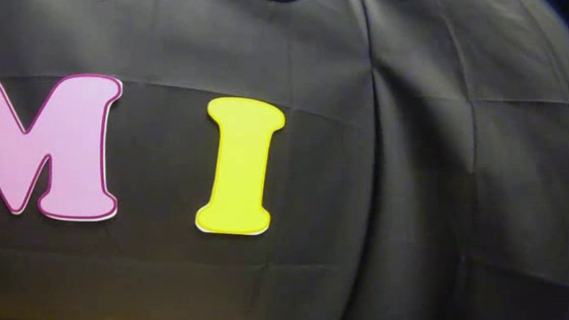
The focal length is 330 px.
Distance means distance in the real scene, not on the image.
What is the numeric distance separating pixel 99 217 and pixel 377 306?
68.2cm

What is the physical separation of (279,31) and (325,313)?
0.78m

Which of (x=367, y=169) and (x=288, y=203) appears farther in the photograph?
(x=367, y=169)

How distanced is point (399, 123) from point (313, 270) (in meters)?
0.47

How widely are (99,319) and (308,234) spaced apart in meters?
0.52

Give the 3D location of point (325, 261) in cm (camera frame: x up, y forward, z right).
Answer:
(-26.6, 75.5, 11.2)

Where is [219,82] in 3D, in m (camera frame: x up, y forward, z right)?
(0.180, 0.638, -0.119)

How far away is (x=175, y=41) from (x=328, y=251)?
2.052 feet

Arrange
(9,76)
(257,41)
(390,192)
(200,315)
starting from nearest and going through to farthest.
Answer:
(9,76), (200,315), (257,41), (390,192)

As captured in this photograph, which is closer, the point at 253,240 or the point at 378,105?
the point at 253,240

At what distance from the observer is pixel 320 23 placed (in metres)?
0.79

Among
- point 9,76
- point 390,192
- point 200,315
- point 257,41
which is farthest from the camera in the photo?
point 390,192

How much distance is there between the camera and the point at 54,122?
0.46 m

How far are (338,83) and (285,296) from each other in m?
0.59

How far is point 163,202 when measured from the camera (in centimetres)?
57.0

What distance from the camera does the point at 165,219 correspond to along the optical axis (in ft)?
1.88

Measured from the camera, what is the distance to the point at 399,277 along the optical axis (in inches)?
27.75

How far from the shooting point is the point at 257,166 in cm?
66.7

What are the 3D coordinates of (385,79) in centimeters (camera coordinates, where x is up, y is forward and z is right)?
(25.8, 85.2, 30.0)

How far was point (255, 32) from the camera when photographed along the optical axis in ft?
2.27

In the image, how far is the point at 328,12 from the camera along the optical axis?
0.81 metres

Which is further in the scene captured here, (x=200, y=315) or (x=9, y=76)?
(x=200, y=315)

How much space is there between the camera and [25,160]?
1.428 feet
